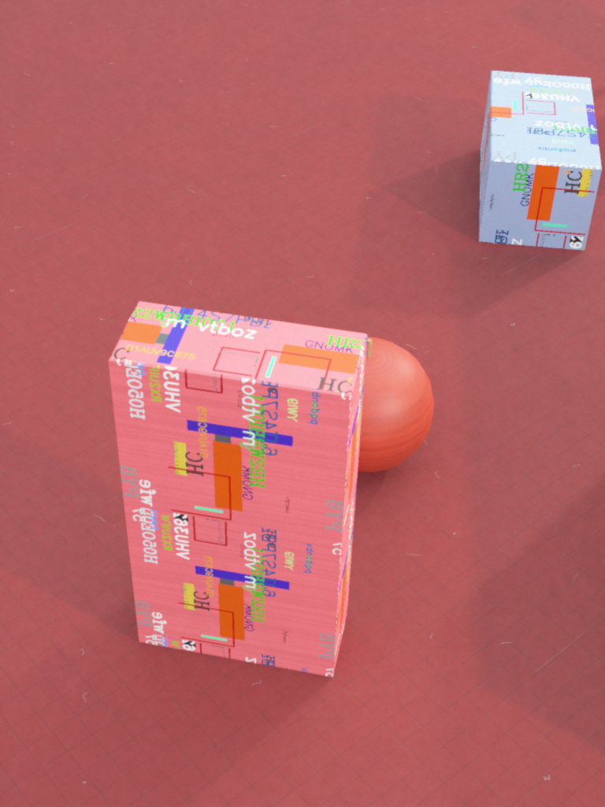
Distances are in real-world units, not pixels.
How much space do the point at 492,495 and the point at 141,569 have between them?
0.668 ft

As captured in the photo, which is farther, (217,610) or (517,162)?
(517,162)

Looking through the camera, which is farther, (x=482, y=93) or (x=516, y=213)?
(x=482, y=93)

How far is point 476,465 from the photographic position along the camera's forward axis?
651 mm

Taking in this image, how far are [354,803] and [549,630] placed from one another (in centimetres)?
13.0

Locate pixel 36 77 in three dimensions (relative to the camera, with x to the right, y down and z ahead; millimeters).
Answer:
(-212, -259, 968)

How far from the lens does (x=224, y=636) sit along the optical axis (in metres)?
0.543

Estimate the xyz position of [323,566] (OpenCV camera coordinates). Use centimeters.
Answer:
(0.9, 6.7, 49.8)

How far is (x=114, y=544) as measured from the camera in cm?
60.4

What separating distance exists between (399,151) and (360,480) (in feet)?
1.121

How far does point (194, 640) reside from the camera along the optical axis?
550mm

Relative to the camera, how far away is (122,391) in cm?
45.6

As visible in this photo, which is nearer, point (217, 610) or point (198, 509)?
point (198, 509)

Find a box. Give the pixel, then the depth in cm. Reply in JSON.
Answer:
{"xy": [538, 161], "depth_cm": 76.7}

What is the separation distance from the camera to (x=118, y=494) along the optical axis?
0.630 m

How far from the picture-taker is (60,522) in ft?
2.014

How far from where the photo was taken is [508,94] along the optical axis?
32.77 inches

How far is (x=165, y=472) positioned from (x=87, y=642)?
0.123m
